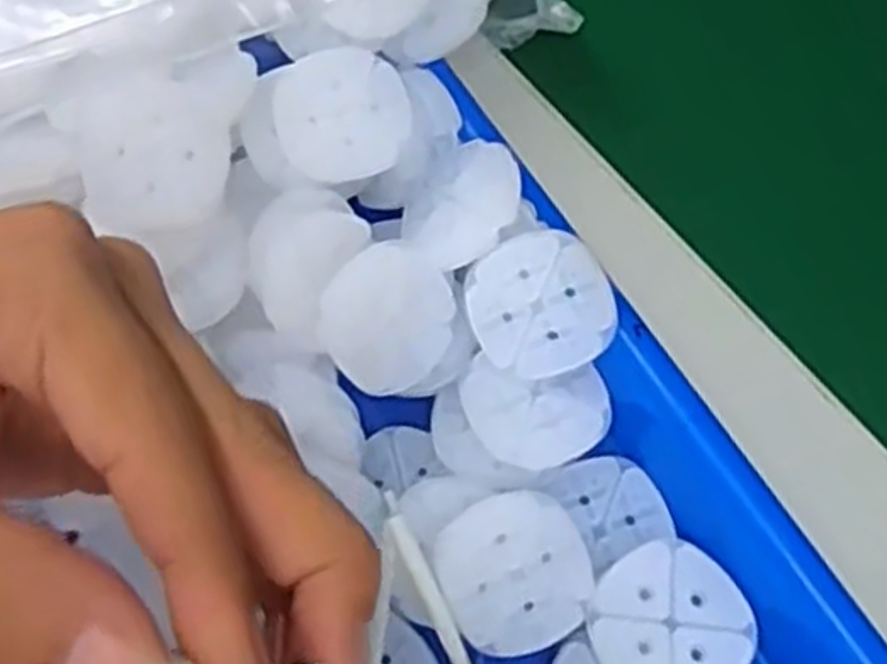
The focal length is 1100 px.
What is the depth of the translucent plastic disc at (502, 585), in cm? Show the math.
Endpoints: (484, 498), (548, 649)
Real span ≈ 3.9 cm
Apparent span = √((548 − 484)² + (649 − 498)²) = 164 px
Depth = focal length × real span / apparent span = 1100 × 3.9 / 164 = 26.2 cm
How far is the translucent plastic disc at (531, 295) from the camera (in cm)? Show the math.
Endpoints: (507, 238), (572, 370)
Real span ≈ 3.7 cm
Apparent span = √((572 − 507)² + (370 − 238)²) = 147 px
Depth = focal length × real span / apparent span = 1100 × 3.7 / 147 = 27.7 cm
